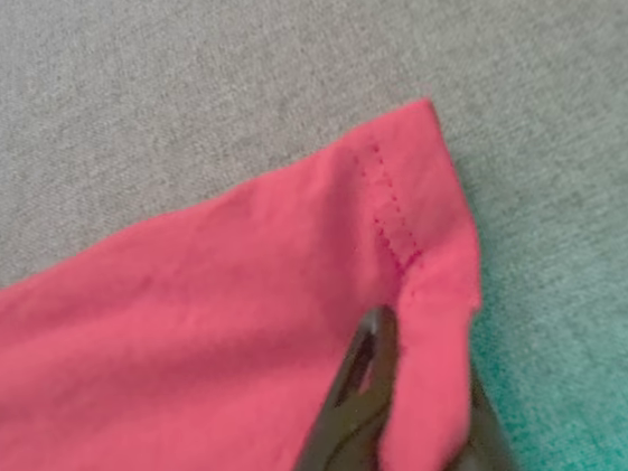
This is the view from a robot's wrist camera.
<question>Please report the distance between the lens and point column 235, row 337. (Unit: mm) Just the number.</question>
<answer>102</answer>
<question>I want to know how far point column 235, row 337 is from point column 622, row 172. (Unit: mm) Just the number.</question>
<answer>75</answer>
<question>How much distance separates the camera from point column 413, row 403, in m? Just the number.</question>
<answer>0.076</answer>
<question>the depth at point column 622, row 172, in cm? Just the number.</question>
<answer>9.0</answer>
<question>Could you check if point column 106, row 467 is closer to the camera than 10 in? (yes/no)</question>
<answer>Yes</answer>
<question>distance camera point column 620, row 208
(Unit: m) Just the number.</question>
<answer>0.088</answer>
